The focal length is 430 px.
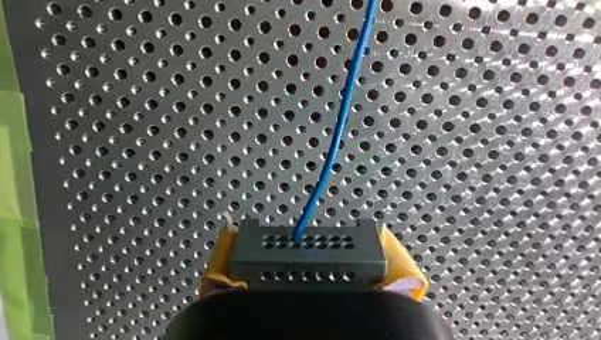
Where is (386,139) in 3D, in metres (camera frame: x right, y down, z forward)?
(0.064, -0.033, 0.326)

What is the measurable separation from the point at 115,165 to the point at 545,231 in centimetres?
35.7

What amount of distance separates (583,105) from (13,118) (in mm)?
421

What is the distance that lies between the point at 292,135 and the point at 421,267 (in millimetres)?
168

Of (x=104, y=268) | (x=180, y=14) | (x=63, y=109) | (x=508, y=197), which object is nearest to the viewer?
(x=180, y=14)

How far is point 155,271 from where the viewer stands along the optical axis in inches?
14.96

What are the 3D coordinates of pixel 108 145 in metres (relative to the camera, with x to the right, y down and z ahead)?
(-0.147, -0.028, 0.326)

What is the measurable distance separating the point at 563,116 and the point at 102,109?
34.2 cm

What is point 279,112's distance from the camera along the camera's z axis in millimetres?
316

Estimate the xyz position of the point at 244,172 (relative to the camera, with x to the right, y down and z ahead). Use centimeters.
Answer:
(-4.6, -0.8, 33.8)

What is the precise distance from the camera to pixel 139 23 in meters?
0.289

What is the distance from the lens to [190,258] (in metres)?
0.371

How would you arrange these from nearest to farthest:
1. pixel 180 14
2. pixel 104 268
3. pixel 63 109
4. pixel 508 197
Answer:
pixel 180 14 < pixel 63 109 < pixel 508 197 < pixel 104 268

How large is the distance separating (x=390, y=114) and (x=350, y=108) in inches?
1.19

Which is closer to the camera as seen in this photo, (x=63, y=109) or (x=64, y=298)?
(x=63, y=109)

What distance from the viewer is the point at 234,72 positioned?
303 mm

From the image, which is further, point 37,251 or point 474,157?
point 37,251

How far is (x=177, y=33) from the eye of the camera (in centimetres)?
29.2

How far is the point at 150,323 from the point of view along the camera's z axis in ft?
1.319

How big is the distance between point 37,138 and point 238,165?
0.151 metres

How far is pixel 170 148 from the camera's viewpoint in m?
0.327

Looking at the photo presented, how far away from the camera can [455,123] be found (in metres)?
0.322

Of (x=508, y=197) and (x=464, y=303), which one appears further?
(x=464, y=303)
